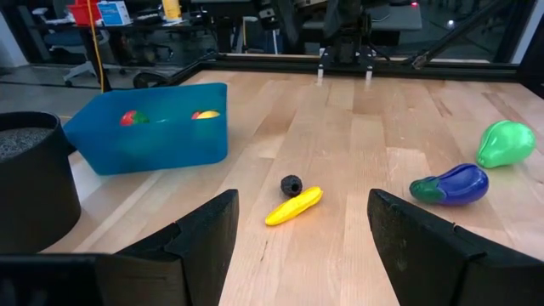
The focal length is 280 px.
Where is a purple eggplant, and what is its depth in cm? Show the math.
Position in the image: (452, 189)
Edges: (419, 200), (486, 176)
Size in the image = √((486 − 419)² + (200 − 176)²) = 71 px
Physical size ≈ 6.6 cm
Distance = focal length × physical size / size in the image = 280 × 6.6 / 71 = 26.0 cm
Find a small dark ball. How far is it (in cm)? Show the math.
Position in the image: (291, 183)
Edges: (280, 186), (302, 186)
Size in the image = 302 − 280 = 22 px
Physical size ≈ 2.2 cm
Distance = focal length × physical size / size in the image = 280 × 2.2 / 22 = 28.0 cm
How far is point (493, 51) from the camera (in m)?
3.305
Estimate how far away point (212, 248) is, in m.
0.075
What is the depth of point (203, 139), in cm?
32.6
